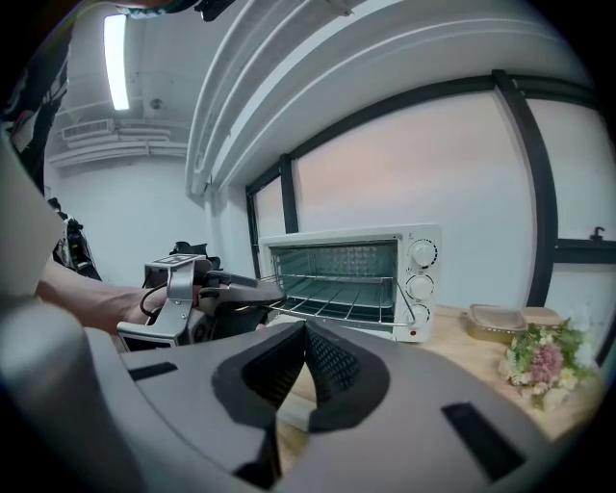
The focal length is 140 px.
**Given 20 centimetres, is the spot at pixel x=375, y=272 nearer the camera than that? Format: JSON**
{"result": false}

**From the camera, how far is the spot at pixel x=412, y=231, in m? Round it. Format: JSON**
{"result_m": 0.22}

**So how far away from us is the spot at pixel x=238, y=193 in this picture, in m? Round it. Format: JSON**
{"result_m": 1.78}

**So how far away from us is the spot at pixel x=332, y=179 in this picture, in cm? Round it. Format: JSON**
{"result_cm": 99}

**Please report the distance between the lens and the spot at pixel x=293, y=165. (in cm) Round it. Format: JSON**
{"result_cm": 123}

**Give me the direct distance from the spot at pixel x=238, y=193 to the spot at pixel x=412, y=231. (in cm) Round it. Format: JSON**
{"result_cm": 205}

